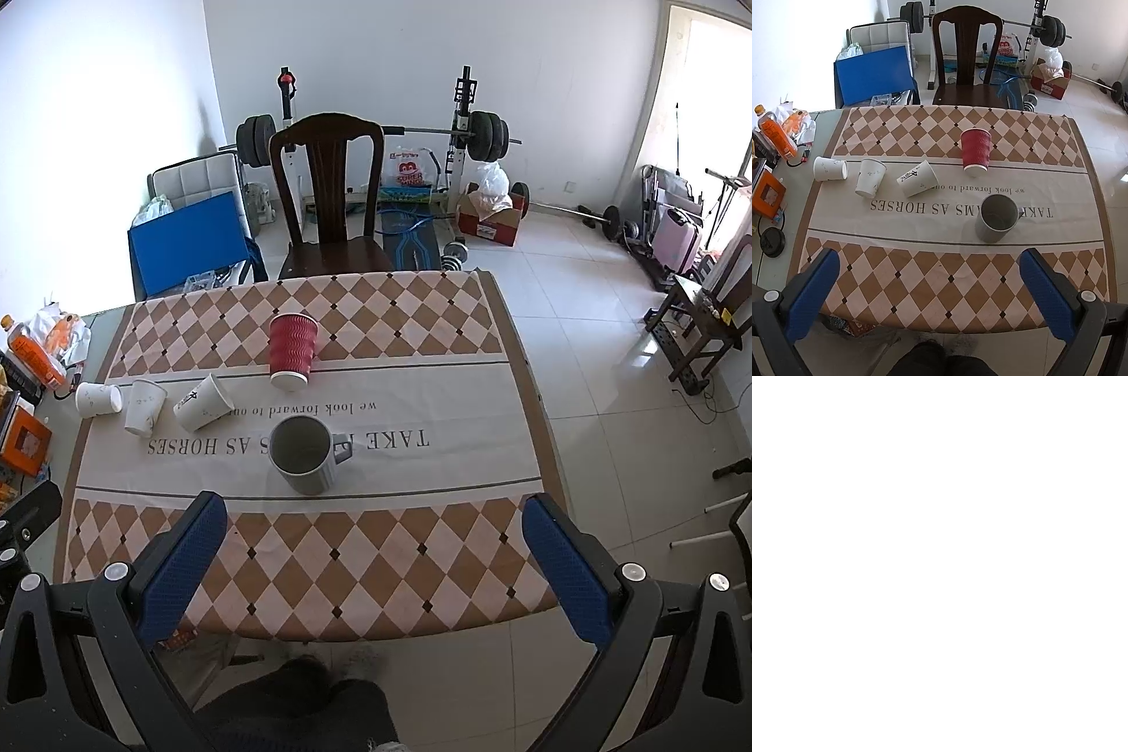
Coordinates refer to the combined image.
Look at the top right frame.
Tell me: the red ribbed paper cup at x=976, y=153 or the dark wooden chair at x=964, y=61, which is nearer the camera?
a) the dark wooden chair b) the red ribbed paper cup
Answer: b
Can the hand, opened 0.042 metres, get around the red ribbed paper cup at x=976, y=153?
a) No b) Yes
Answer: a
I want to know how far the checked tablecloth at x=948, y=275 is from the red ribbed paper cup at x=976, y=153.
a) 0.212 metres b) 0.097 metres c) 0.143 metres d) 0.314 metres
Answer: d
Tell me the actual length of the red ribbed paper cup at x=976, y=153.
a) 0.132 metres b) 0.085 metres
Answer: a
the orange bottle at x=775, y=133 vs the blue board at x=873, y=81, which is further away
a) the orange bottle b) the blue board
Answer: b
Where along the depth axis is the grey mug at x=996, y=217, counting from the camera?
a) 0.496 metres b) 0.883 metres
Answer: a
